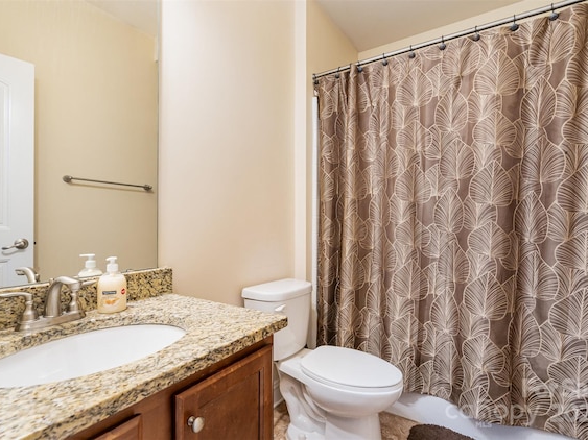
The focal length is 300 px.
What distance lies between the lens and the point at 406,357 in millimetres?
1609

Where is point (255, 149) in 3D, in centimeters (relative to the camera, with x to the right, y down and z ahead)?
(-20, -37, 161)

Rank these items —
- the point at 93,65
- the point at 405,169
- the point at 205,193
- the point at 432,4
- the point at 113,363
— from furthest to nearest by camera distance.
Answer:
1. the point at 432,4
2. the point at 405,169
3. the point at 205,193
4. the point at 93,65
5. the point at 113,363

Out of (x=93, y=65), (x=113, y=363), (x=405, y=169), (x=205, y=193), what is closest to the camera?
(x=113, y=363)

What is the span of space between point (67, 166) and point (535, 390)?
6.70 feet

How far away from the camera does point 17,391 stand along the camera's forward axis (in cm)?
49

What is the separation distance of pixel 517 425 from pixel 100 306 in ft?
5.94

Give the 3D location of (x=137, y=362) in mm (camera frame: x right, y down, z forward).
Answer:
(-305, 278, 592)

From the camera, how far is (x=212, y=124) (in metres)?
1.36

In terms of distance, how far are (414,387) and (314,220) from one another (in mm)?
1069

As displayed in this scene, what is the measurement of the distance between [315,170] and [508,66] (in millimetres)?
1075

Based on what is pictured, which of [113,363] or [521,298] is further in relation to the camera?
[521,298]

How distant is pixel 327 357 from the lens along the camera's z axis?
4.76 ft

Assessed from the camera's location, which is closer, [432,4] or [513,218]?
[513,218]

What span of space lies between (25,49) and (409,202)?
1611mm

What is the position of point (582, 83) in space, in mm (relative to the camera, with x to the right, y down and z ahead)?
(1226, -580, 1281)

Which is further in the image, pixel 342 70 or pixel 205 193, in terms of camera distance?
pixel 342 70

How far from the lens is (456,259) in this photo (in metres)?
1.49

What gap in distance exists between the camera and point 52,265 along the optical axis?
886mm

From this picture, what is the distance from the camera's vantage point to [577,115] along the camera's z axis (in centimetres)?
129

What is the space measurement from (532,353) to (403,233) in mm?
768

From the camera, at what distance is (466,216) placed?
4.83ft

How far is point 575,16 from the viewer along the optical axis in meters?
1.27
